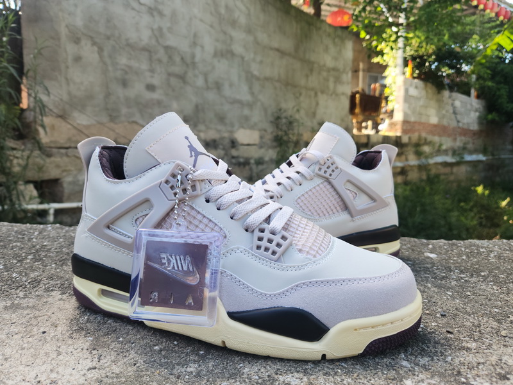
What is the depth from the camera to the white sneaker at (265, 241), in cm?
28.0
